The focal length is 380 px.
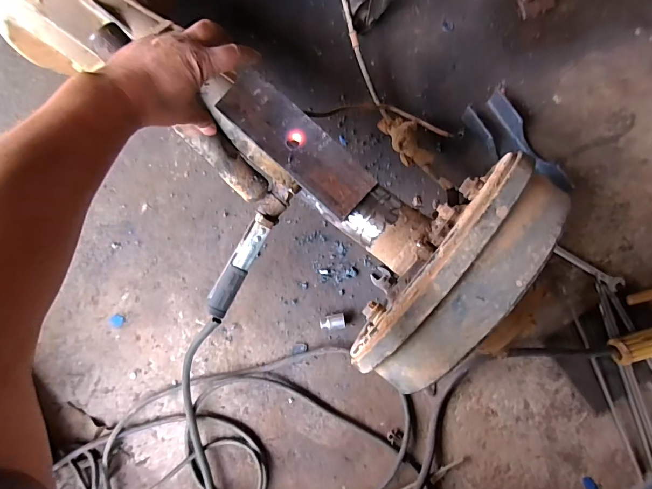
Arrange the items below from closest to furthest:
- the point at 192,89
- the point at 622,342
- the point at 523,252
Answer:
1. the point at 523,252
2. the point at 192,89
3. the point at 622,342

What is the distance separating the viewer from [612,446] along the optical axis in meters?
0.558

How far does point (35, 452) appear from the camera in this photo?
202 millimetres

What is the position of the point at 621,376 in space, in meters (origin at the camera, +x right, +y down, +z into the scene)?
(0.442, 0.197, 0.568)

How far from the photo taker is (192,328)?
637mm

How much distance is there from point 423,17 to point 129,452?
0.895 metres

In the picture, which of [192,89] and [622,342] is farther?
[622,342]

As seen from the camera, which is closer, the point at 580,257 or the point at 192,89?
the point at 192,89

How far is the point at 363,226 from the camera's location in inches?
18.25

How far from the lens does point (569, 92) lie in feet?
2.121

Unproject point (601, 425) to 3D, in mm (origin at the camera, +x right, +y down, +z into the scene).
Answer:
(409, 269, 565)

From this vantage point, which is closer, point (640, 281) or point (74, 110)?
point (74, 110)

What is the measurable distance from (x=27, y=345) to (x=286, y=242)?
1.438 feet

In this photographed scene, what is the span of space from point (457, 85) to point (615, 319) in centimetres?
45.5

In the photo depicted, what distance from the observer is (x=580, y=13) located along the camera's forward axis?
0.674m

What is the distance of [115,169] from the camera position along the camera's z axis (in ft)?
2.232

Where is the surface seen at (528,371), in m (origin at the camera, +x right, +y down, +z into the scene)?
(0.313, 0.197, 0.589)

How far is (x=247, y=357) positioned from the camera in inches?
24.57

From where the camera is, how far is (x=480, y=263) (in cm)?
32.7

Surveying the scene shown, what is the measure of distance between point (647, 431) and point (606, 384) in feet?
0.277

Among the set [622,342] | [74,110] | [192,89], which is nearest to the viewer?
[74,110]

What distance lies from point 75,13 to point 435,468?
0.802 meters

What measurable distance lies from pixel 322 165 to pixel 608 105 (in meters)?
0.546
